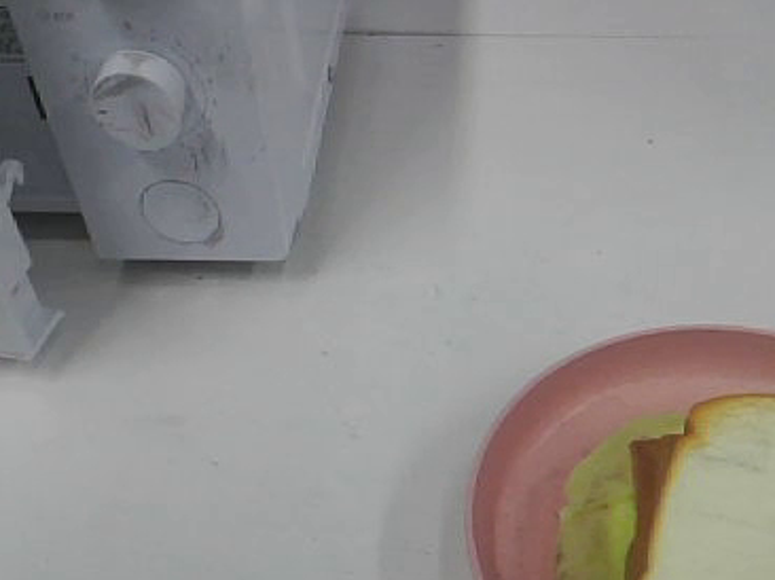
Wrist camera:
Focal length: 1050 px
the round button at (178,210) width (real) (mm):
35
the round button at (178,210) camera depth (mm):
490
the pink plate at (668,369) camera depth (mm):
466
